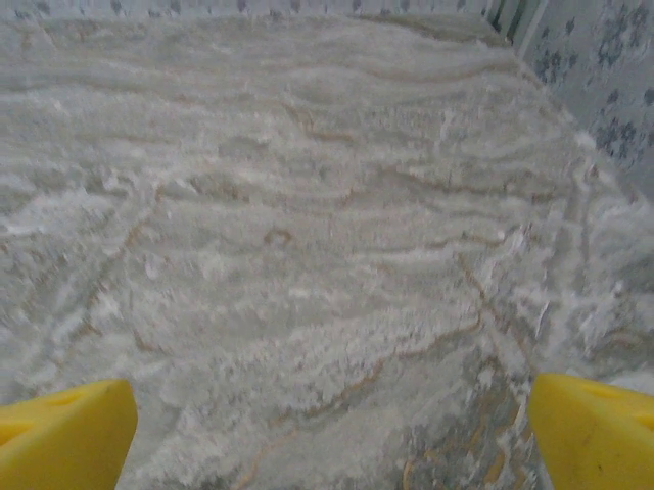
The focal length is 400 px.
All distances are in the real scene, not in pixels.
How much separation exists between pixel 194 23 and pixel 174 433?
0.342 metres

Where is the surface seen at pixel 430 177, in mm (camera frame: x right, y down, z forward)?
(64, -43, 250)

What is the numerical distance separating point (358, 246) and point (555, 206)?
0.128m

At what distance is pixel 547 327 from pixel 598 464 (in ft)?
0.429

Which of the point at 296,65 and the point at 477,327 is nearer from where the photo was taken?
the point at 477,327

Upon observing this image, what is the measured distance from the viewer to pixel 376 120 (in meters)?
0.282

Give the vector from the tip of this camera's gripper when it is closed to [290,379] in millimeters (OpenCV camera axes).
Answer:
(-17, 21, 75)

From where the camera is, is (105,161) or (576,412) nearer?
(576,412)

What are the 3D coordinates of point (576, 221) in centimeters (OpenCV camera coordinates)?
(14.7, -1.5, 23.5)

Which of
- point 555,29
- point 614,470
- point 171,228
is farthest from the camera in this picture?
point 555,29

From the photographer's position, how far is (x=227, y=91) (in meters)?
0.292

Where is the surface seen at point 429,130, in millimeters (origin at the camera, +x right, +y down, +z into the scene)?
(71, -81, 279)

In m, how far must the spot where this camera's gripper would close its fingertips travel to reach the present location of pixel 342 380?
0.079

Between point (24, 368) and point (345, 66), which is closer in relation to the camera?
point (24, 368)

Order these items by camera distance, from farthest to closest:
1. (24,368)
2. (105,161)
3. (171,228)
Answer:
(105,161) → (171,228) → (24,368)

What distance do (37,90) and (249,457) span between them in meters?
0.289

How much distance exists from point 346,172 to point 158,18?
251 millimetres

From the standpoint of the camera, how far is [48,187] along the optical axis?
22.4cm

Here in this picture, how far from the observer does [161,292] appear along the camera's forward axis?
18.9 cm

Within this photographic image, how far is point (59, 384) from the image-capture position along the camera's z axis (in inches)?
6.32

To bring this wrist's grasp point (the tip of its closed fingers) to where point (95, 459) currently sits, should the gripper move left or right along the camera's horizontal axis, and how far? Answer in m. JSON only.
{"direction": "left", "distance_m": 0.048}

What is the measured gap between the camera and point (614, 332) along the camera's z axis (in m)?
0.191

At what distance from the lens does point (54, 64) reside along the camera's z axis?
0.300 meters

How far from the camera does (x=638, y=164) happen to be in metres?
0.319

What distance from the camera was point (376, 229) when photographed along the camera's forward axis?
0.725ft

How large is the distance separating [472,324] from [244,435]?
0.370ft

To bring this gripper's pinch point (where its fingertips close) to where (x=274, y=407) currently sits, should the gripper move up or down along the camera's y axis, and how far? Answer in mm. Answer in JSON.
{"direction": "down", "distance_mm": 30}
